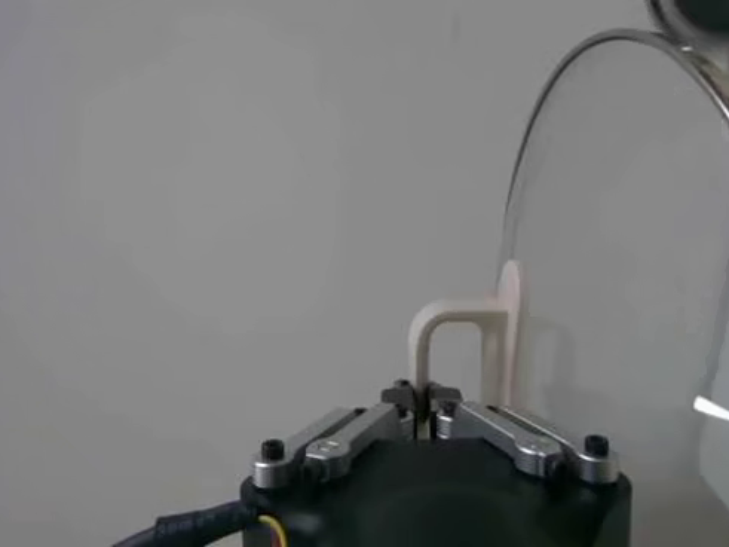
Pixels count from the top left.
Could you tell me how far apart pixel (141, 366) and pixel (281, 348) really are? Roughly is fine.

about 192 mm

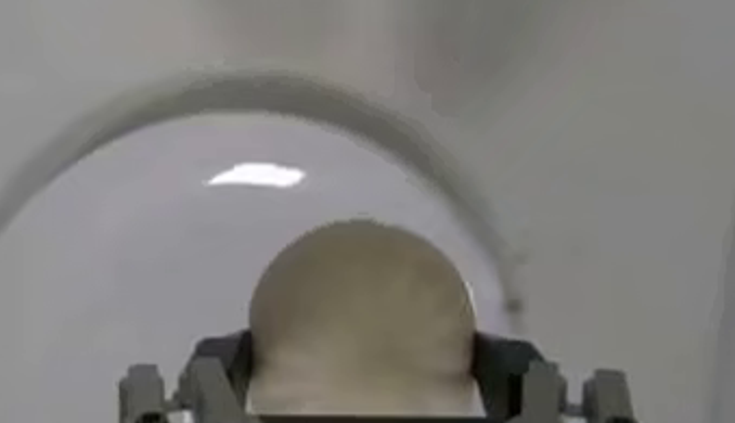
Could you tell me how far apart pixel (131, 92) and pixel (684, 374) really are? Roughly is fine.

about 395 mm

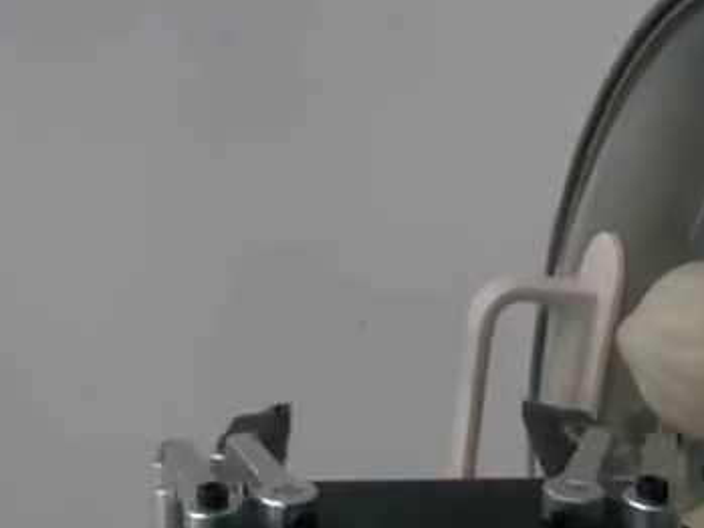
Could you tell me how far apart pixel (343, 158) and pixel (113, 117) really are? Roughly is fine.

about 190 mm

